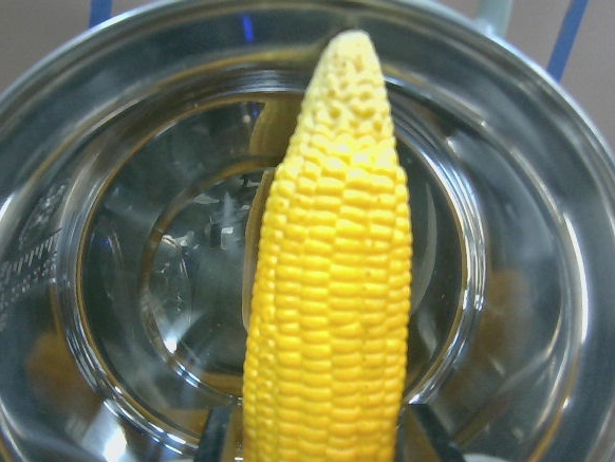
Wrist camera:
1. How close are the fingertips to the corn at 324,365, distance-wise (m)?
0.042
